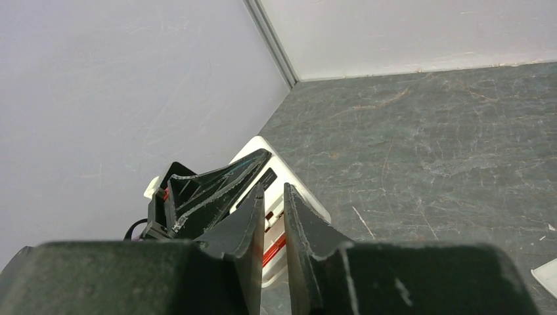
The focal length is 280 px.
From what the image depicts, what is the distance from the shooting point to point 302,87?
83.0 cm

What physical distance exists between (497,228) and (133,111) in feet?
2.107

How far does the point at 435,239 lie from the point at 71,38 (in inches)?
26.20

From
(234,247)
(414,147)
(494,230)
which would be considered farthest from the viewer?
(414,147)

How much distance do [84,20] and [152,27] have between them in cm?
12.4

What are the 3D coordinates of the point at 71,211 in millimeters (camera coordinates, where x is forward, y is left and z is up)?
(522, 381, -100)

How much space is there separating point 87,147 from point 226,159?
1.062 ft

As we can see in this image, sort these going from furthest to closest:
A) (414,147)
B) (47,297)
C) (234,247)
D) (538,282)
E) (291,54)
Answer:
(291,54), (414,147), (538,282), (234,247), (47,297)

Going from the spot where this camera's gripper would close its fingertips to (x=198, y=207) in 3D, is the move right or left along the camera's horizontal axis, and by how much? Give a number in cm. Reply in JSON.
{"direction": "left", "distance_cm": 5.2}

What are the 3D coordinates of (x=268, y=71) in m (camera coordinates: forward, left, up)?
(0.841, 0.026, 0.255)

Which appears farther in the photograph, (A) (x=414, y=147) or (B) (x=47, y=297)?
(A) (x=414, y=147)

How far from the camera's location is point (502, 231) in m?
0.349

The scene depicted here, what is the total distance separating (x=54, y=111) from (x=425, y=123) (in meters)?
0.661

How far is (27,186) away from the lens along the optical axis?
47.2cm

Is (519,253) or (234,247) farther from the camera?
(519,253)

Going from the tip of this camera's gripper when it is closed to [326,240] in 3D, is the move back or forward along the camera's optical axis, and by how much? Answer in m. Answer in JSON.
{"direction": "back", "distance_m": 0.073}

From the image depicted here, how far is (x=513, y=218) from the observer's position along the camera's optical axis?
13.90 inches

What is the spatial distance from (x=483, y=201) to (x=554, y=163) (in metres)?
0.103

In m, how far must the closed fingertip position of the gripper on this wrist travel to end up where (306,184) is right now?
0.415

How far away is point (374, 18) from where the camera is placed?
2.060 ft

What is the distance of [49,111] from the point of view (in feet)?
1.579

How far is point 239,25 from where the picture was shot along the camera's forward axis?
0.745 meters

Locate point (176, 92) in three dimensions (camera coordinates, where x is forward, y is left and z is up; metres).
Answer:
(0.642, 0.228, 0.149)

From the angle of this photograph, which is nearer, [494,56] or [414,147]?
[414,147]

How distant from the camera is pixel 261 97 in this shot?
0.832 m

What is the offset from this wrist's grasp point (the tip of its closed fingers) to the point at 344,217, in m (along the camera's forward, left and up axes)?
(0.317, -0.112, -0.081)

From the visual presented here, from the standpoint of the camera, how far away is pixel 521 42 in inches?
20.38
